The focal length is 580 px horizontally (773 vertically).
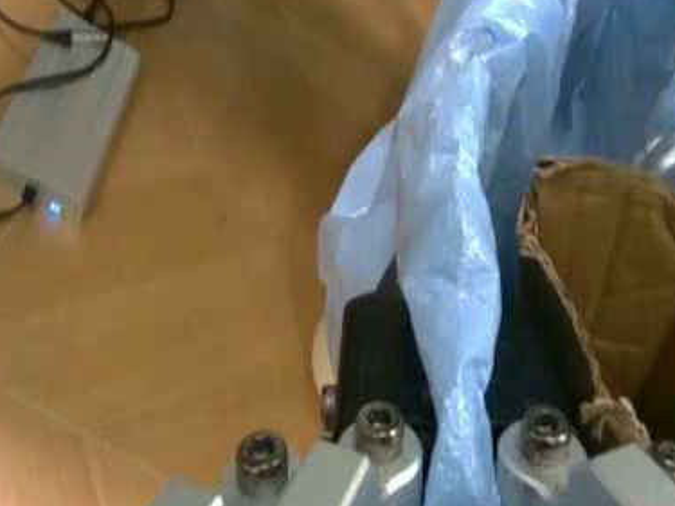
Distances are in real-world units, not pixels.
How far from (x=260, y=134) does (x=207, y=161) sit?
0.398ft

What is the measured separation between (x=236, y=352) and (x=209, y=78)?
0.418m

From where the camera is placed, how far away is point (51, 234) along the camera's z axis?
2.985 feet

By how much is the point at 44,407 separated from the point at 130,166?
1.079 ft

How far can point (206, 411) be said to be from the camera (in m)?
0.906

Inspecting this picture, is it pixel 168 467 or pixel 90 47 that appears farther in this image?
pixel 90 47

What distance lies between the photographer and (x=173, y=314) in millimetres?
941

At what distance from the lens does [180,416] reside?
0.888m

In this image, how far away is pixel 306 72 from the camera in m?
1.260

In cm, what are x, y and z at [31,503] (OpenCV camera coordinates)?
(-39.2, 24.3, 77.1)

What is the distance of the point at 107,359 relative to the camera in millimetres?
876

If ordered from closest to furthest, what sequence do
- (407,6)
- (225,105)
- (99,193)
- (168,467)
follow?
(168,467), (99,193), (225,105), (407,6)

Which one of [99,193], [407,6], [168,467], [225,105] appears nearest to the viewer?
[168,467]

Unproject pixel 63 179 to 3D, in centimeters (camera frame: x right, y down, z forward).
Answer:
(-40.5, -8.1, 90.6)

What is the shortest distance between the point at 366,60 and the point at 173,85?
457mm

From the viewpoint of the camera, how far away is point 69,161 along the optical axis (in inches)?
36.14

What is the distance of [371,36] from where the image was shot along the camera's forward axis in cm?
139.5

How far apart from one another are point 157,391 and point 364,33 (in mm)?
810

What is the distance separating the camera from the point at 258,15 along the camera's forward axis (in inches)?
49.64

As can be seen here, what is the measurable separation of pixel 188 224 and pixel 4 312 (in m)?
0.287

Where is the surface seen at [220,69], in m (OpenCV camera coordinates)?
(-0.223, -0.264, 1.160)

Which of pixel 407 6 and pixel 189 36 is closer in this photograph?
pixel 189 36

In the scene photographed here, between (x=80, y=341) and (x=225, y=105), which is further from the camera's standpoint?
(x=225, y=105)
